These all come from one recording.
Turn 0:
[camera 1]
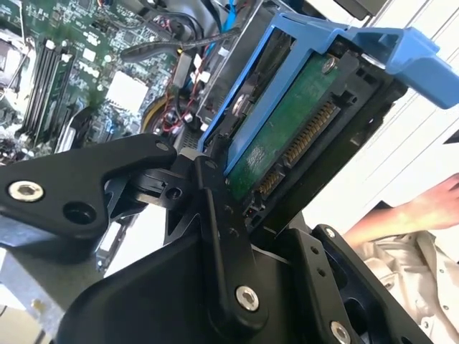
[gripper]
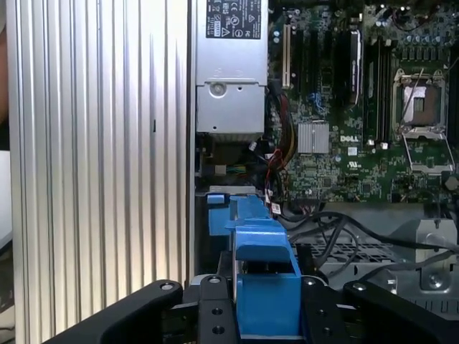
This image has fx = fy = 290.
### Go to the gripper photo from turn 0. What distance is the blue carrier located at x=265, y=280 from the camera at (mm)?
105 millimeters

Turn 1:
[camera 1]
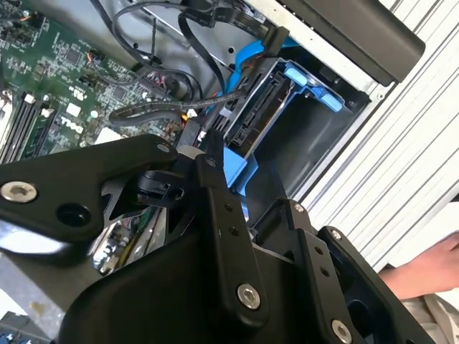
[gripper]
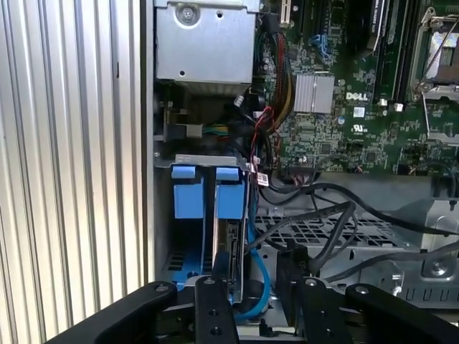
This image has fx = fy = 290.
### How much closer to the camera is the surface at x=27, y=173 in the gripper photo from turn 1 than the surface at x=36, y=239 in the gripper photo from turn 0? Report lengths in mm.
74 millimeters

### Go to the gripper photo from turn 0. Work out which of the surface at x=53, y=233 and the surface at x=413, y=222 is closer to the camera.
the surface at x=413, y=222

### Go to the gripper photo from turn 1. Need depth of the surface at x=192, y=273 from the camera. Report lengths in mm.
259 millimeters

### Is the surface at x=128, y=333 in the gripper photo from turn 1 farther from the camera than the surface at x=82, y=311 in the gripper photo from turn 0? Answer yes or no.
no

